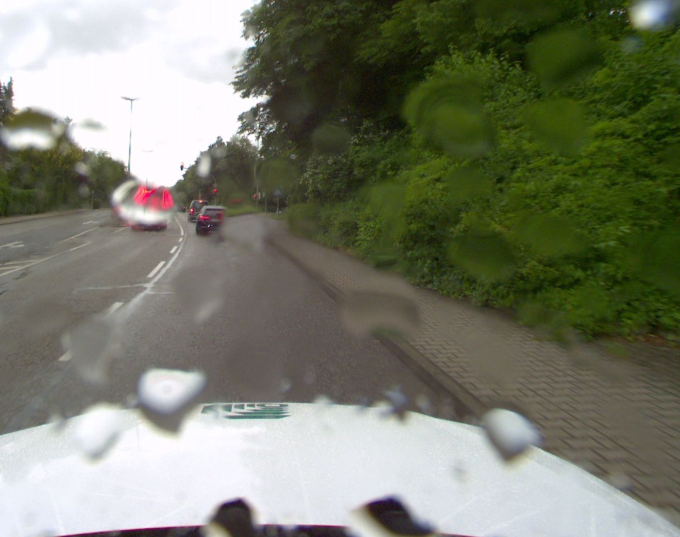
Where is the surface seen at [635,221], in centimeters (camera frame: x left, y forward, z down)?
(-352, 736, -63)

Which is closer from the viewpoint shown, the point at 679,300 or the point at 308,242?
the point at 679,300

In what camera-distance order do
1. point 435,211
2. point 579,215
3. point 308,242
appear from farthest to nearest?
point 308,242 → point 435,211 → point 579,215

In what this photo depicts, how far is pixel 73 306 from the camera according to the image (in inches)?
300

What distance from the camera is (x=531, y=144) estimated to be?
28.5 feet

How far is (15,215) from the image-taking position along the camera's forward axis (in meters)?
39.4

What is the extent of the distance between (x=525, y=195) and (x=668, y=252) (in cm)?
179

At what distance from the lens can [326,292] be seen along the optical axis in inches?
367

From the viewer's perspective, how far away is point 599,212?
7.35 meters

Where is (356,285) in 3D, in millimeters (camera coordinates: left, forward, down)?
(-201, 9586, 265)

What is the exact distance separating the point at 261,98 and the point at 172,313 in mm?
21430

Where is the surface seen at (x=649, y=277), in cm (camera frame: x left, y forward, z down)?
(-325, 663, 4)

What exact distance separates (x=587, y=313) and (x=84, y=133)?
6543cm

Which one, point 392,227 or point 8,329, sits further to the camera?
point 392,227

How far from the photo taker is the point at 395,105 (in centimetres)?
2639

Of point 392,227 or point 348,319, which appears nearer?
point 348,319

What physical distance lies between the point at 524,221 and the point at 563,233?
2.98 ft

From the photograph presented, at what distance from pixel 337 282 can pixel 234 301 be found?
6.89 ft

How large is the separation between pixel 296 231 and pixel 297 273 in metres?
15.4

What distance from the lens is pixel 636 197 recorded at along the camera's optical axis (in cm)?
766

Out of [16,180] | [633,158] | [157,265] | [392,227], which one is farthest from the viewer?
[16,180]

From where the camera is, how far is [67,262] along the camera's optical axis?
13.1 m

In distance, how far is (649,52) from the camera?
10329 mm
